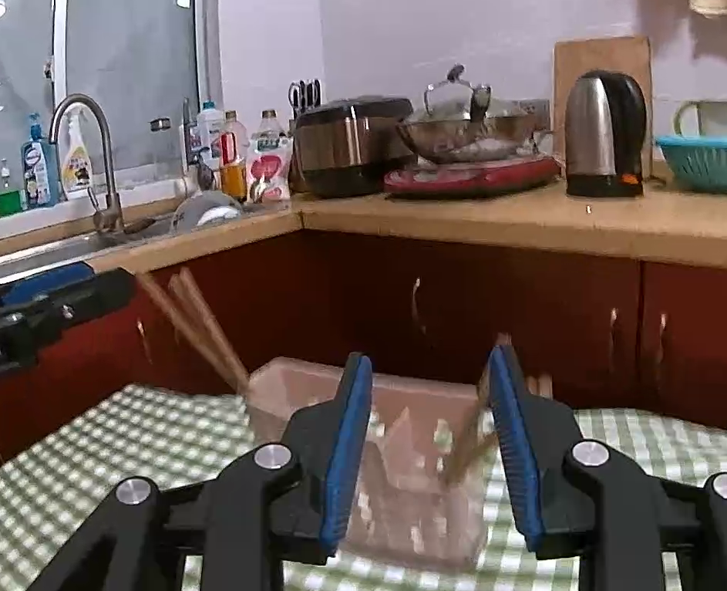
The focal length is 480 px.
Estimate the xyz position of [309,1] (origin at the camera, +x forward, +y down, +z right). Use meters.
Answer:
(1.560, -1.108, -0.242)

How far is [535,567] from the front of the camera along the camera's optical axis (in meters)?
0.312

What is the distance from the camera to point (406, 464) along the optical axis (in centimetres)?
34.1

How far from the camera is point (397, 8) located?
1.341 meters

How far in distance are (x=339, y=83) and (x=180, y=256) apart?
107.7cm

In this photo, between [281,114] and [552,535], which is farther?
[281,114]

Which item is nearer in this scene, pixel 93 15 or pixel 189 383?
pixel 189 383

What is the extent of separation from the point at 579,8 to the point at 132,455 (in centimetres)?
129.7

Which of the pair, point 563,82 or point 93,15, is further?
point 93,15

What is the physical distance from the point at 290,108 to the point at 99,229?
69.0 centimetres

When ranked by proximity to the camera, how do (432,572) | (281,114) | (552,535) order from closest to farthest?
1. (552,535)
2. (432,572)
3. (281,114)

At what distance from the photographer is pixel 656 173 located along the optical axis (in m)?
0.921

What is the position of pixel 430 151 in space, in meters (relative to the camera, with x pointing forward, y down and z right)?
(0.970, -0.306, 0.140)

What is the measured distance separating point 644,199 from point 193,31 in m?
1.573

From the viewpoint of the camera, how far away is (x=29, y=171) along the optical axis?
104.5cm

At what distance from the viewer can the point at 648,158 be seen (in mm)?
876

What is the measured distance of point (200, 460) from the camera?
0.510 m

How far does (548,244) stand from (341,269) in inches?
18.94

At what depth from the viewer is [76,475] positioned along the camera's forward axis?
1.562 feet

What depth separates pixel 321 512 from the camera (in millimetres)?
72

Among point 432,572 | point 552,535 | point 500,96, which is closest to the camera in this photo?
point 552,535

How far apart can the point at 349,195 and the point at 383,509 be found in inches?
34.82

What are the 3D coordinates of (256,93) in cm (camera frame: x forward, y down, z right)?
(150.4, -68.1, -38.7)
